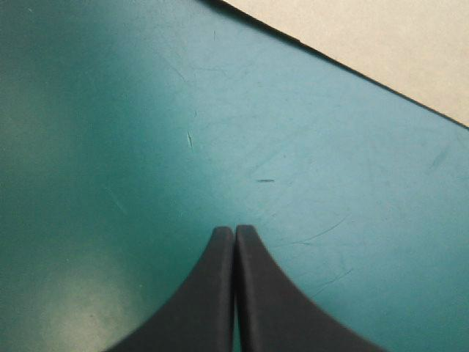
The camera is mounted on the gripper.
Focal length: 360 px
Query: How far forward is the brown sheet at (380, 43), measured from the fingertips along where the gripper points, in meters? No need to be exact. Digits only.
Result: 0.13
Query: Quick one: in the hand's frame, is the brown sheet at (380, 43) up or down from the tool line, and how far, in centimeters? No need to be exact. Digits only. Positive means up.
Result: 6
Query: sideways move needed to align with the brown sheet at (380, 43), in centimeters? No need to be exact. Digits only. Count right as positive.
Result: 9
